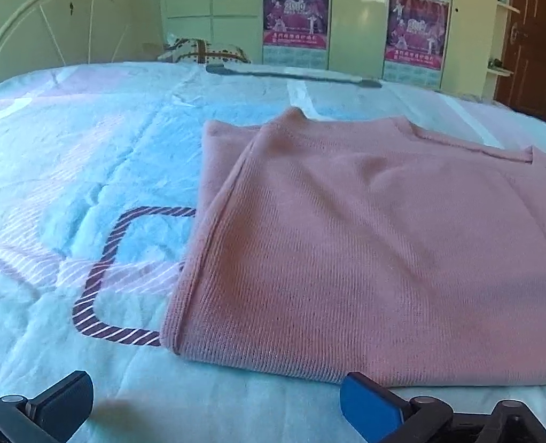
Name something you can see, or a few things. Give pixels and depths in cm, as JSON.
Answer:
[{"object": "cream headboard", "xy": [15, 18], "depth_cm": 79.4}]

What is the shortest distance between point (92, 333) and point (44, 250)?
0.076 metres

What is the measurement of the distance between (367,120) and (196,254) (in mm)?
272

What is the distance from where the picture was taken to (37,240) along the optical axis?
0.207 meters

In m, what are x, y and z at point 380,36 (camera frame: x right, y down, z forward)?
(0.685, -1.155, 2.226)

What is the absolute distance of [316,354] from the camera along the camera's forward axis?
15.4 centimetres

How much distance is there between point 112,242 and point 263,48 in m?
2.337

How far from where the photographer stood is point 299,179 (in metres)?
0.270

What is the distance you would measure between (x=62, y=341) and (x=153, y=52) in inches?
83.71

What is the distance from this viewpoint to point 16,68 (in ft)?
2.766

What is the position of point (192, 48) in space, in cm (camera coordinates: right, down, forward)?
(-31.6, -75.0, 157.5)

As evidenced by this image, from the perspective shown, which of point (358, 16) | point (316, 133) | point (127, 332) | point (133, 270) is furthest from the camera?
point (358, 16)

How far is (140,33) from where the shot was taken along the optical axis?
5.710 feet

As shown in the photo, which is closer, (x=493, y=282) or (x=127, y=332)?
(x=127, y=332)

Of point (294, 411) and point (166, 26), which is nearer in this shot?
point (294, 411)

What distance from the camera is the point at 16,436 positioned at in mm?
63

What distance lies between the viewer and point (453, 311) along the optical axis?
18.3cm

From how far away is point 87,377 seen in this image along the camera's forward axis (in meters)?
0.113
